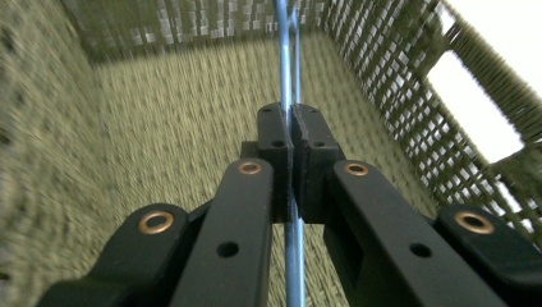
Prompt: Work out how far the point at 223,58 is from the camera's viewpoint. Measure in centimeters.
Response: about 28 cm

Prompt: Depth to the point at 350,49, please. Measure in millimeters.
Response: about 290 mm

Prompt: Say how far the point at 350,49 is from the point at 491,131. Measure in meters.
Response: about 0.18 m

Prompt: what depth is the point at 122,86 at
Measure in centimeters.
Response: about 24 cm

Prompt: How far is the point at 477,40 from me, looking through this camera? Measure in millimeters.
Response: about 168 mm

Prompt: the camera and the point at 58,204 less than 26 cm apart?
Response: yes

